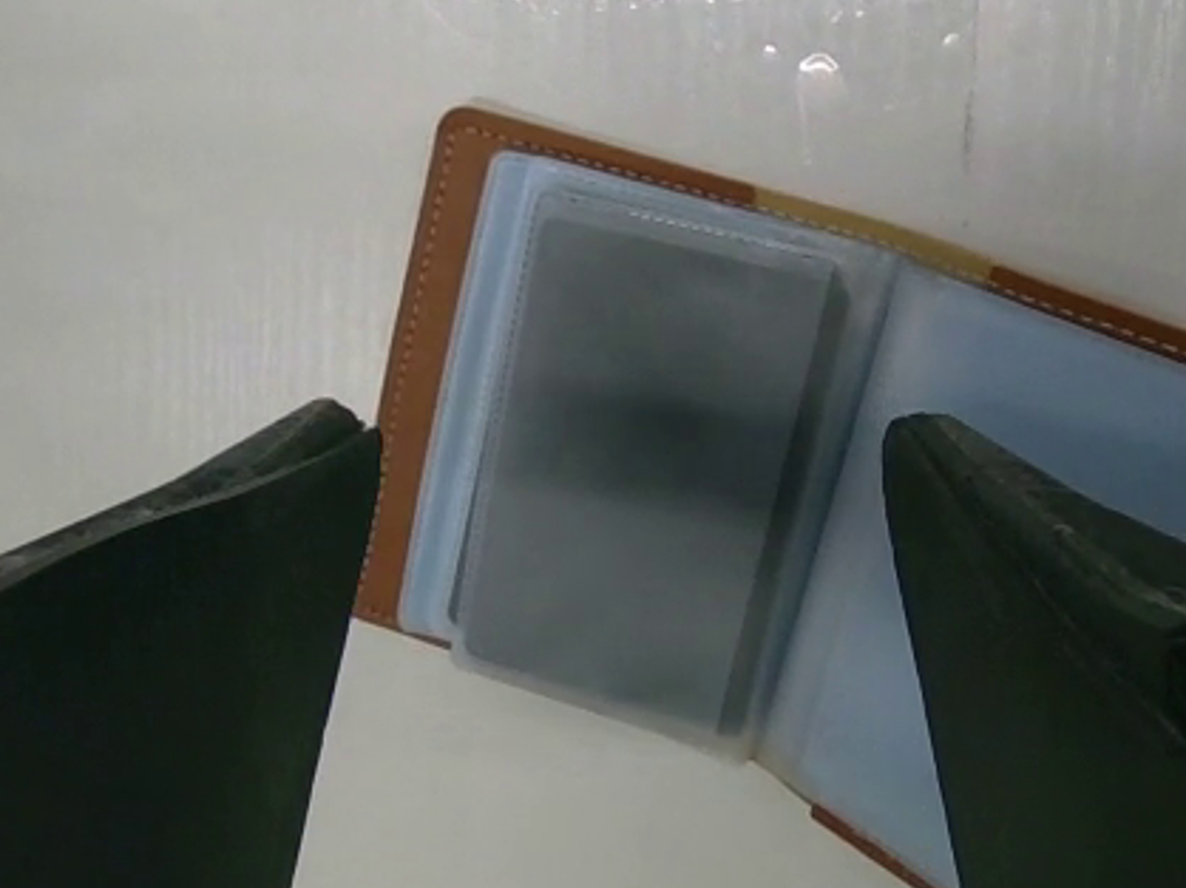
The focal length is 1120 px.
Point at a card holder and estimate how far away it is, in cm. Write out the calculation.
Position in the image: (656, 364)
Edges: (751, 757), (934, 241)
Size in the image = √((934 − 751)² + (757 − 241)²) = 547 px
Actual size ≈ 10.1 cm
Distance from the camera = focal length × actual size ÷ size in the image = 1120 × 10.1 ÷ 547 = 20.7 cm
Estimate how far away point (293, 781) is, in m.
0.119
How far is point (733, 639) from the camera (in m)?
0.200
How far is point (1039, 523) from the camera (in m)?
0.100
